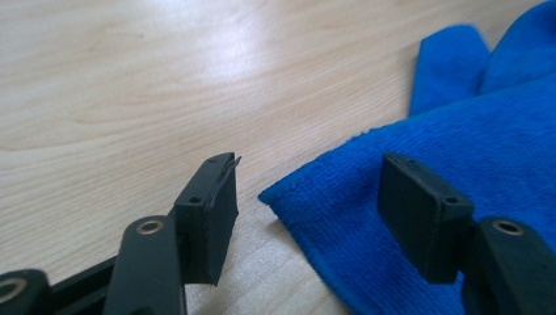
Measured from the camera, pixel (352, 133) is 15.6 centimetres away.
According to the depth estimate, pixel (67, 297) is 5.8 centimetres from the camera.
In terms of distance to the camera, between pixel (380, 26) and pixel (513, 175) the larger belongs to pixel (380, 26).
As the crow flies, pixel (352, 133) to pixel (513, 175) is 7.5 centimetres.
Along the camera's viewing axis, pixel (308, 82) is 17.5 centimetres out.
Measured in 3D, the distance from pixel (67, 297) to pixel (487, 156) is 16.0 centimetres.
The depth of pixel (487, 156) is 13.0 centimetres.
